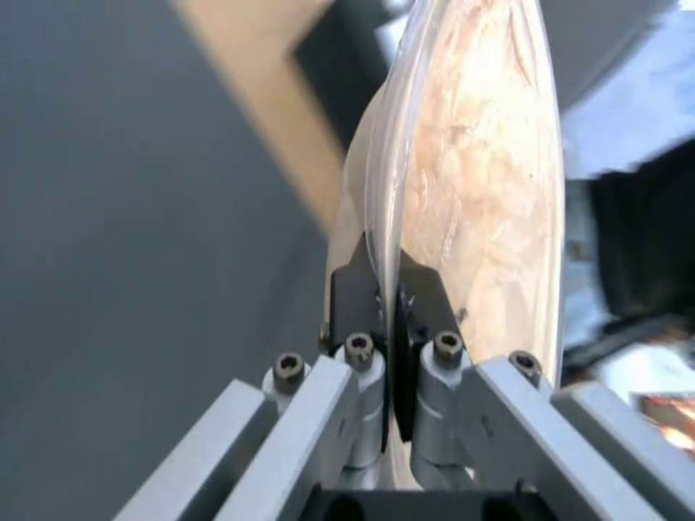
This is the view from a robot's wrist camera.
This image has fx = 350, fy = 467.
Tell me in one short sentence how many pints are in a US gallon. There are eight pints in a US gallon.
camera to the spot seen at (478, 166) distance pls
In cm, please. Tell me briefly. The camera is 17.3 centimeters from the spot seen at (478, 166).
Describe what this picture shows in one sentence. A metal gripper with dark tips is pinching the thin, clear edge of a pale, glossy item, with a blurry background behind it.
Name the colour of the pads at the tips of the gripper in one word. Black
